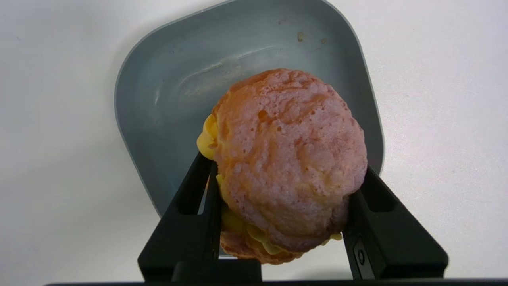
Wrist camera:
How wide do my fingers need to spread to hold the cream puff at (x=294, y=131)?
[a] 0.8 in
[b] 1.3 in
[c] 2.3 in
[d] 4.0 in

[c] 2.3 in

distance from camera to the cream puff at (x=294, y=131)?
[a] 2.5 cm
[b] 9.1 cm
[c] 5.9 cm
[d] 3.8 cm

[b] 9.1 cm

